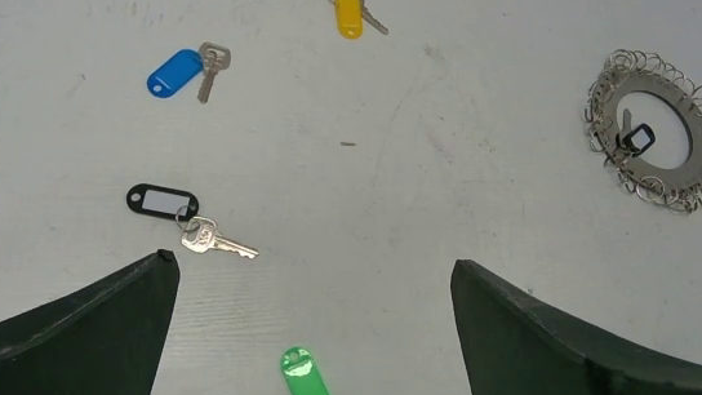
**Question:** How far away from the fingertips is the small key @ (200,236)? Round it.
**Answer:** about 9 in

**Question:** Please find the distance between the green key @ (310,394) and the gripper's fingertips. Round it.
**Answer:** about 8 in

